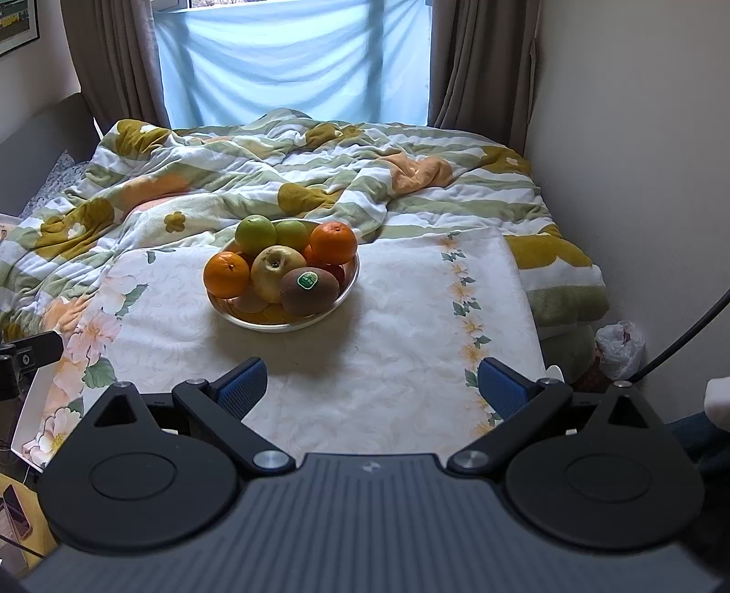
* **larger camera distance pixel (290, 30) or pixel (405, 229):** pixel (290, 30)
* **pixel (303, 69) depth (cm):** 130.1
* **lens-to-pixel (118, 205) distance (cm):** 83.7
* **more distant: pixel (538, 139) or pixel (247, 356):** pixel (538, 139)
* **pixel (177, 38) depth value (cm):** 109.5
